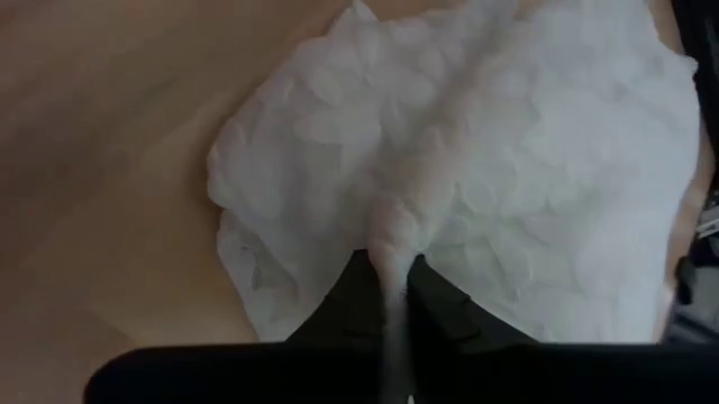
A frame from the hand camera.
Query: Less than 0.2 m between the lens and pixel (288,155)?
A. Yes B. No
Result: A. Yes
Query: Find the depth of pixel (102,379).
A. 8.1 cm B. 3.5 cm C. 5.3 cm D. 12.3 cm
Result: B. 3.5 cm
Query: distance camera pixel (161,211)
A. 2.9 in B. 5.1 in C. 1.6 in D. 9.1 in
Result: B. 5.1 in
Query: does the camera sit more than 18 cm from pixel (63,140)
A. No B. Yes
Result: A. No
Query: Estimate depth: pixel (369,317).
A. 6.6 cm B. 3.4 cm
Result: A. 6.6 cm
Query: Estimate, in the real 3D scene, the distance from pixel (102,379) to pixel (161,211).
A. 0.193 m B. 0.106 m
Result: B. 0.106 m
